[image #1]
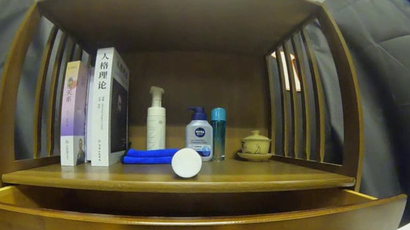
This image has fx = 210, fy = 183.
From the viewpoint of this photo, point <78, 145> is 36.2 cm away.
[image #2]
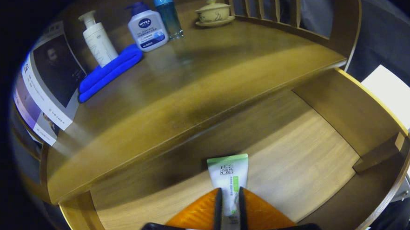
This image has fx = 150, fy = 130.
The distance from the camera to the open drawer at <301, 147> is 18.2 cm.
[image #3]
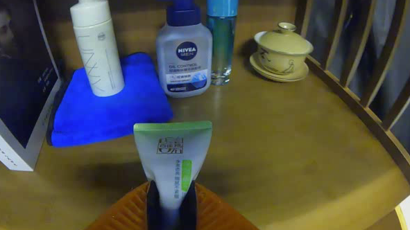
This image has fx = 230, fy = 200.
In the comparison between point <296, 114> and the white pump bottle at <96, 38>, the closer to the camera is the white pump bottle at <96, 38>.
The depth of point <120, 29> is 30.2 cm.
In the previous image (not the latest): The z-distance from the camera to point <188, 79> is 15.6 cm.
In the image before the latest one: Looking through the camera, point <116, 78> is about 22.3 cm away.
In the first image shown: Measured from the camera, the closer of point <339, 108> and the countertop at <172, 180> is the countertop at <172, 180>.
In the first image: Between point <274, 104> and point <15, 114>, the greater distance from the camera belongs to point <274, 104>.
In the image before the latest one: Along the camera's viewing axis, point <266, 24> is 24.4 cm out.
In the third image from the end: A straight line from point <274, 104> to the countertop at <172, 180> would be 47.0 cm long.
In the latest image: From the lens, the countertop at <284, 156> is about 21.8 cm away.
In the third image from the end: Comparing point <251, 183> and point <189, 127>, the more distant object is point <189, 127>.
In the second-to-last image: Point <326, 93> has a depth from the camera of 17.1 cm.
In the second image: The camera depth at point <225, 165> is 18.0 cm.
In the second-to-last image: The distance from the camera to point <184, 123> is 11.4 cm.
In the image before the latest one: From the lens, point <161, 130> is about 11.6 cm away.
